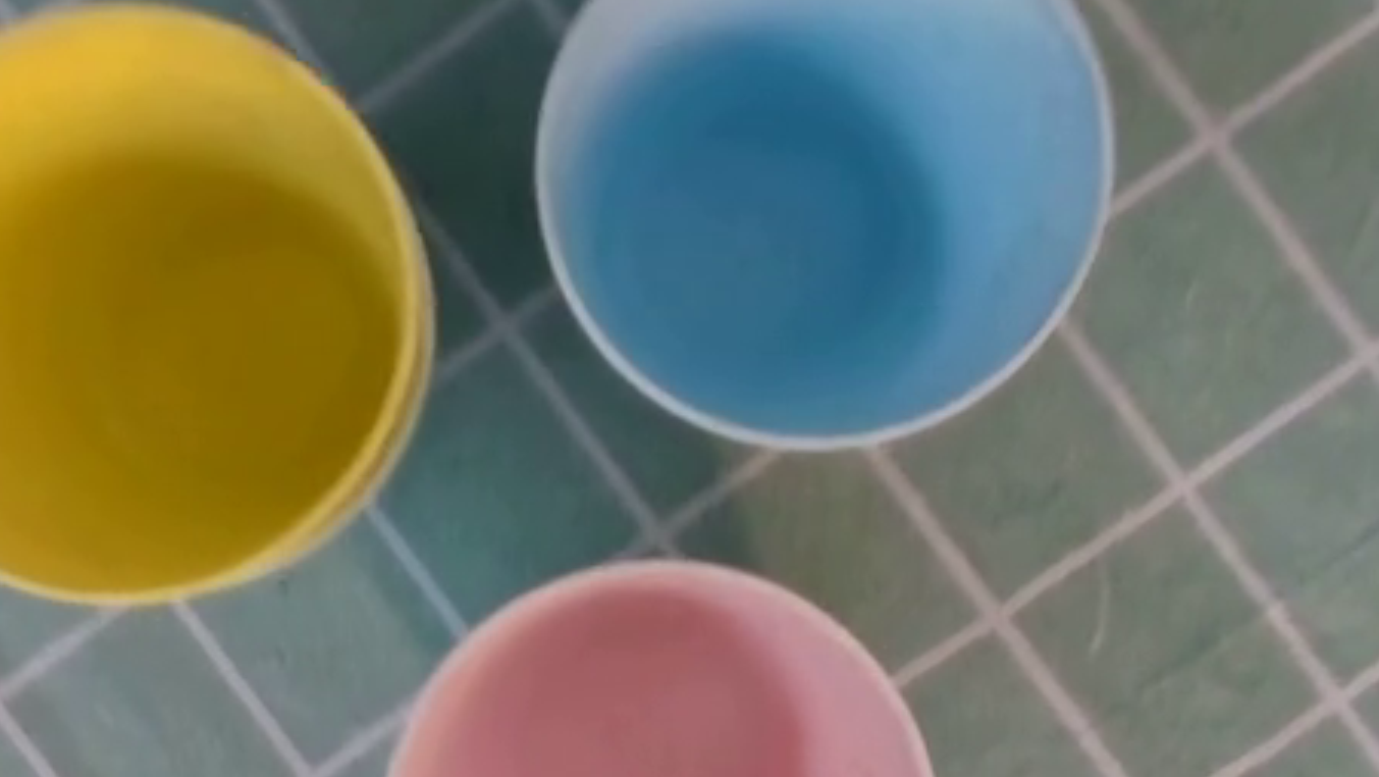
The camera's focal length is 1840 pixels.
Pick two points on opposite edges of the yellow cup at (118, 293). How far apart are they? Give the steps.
Real size ≈ 7.6 cm
Edges: (62, 13), (179, 598)
Apparent size = √((179 - 62)² + (598 - 13)²) = 597 px
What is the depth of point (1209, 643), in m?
0.319
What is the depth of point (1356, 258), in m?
0.314
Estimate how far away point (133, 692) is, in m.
0.330
